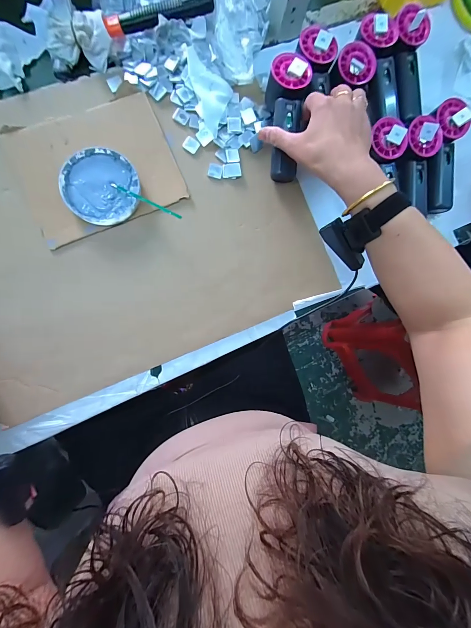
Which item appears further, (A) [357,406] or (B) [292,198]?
(A) [357,406]

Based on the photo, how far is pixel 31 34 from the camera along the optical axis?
407 millimetres

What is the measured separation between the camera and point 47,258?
15.01 inches

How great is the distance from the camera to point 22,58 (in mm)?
407

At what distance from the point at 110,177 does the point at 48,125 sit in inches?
4.28

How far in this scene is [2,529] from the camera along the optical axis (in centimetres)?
30.1

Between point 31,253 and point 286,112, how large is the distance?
1.304 feet

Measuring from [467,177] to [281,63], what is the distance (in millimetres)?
385

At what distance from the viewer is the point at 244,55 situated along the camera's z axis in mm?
388

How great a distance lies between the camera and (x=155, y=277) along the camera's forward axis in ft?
1.375

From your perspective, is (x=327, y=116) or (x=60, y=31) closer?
(x=327, y=116)

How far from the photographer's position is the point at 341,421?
1.172 meters

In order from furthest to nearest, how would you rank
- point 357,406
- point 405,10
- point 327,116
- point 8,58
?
point 357,406 > point 405,10 > point 8,58 > point 327,116

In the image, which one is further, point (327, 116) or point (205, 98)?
point (205, 98)

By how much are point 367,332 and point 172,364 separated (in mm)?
853

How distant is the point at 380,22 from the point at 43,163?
518mm

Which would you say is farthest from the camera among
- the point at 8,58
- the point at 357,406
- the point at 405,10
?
the point at 357,406

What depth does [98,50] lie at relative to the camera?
395 millimetres

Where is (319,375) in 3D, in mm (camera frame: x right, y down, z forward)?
(352, 260, 1183)

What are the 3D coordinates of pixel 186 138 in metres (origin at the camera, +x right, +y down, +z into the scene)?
(-0.073, -0.258, 0.413)

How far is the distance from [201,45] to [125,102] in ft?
0.439

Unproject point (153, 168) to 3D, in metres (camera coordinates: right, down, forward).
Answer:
(-0.117, -0.210, 0.404)

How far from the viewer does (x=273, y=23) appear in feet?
1.393
